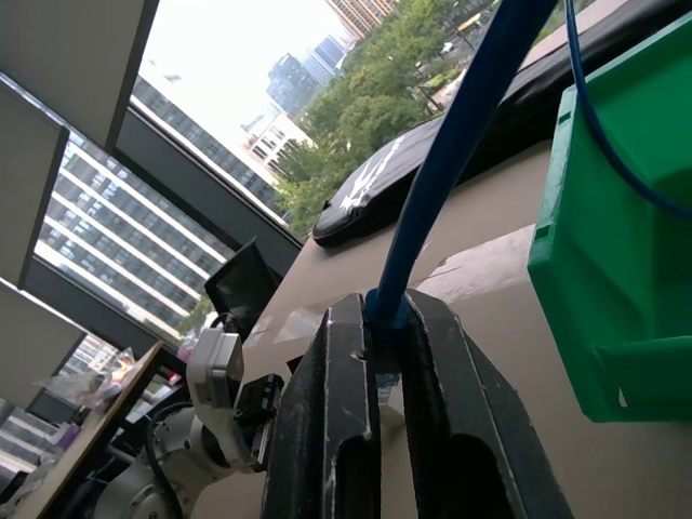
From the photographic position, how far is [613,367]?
0.159 meters

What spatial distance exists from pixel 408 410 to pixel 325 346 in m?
0.018

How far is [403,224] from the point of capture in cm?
7.3

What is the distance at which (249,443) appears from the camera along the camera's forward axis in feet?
1.068

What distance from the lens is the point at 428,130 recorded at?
0.642 meters

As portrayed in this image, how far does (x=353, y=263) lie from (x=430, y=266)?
19.7 cm

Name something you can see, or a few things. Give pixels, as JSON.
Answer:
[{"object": "blue cable", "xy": [454, 142]}]

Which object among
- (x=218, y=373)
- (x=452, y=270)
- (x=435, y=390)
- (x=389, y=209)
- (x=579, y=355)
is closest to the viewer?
(x=435, y=390)

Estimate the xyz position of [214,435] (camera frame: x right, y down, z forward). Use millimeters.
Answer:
(-95, 133, 319)

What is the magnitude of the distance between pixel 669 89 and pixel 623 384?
0.182 m

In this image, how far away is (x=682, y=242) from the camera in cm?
23.0

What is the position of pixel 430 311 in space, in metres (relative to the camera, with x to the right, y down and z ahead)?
(0.018, 0.010, 0.083)

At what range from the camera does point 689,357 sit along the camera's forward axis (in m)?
0.144

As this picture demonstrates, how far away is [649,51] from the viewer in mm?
234

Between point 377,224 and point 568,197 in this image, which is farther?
point 377,224

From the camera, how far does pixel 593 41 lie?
0.401 meters

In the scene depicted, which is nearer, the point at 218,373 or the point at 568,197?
the point at 568,197

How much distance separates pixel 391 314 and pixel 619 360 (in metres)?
0.121
